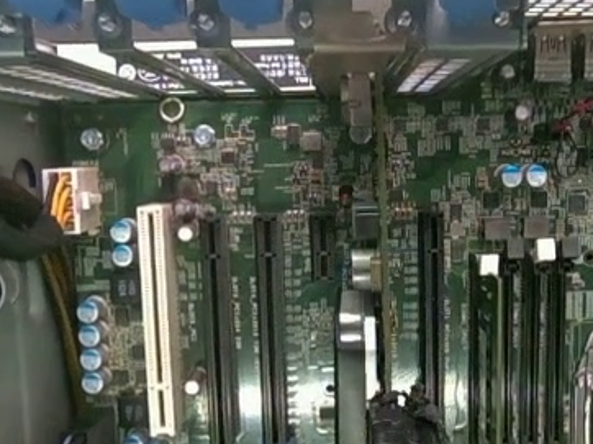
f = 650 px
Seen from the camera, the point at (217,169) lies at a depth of 248 millimetres.
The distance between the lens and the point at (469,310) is 244 millimetres.
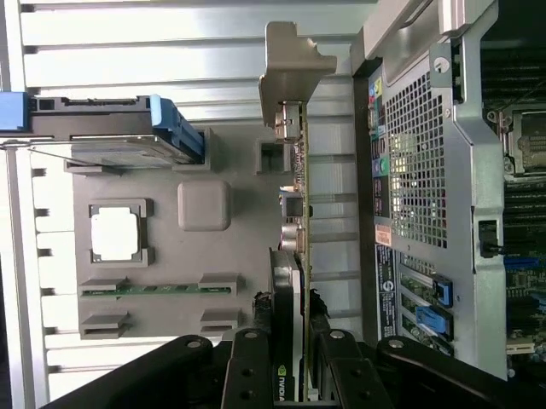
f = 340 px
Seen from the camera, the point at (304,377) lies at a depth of 134 millimetres.
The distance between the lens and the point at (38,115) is 178 millimetres.
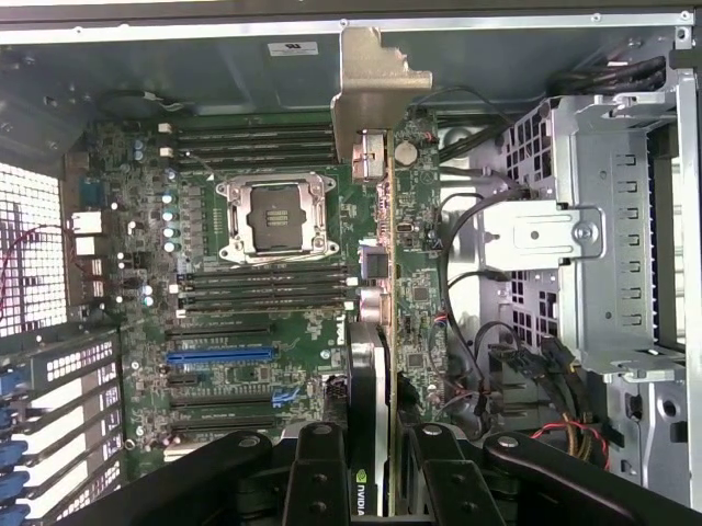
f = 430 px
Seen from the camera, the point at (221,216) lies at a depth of 373 millimetres.
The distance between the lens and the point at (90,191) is 363 millimetres.
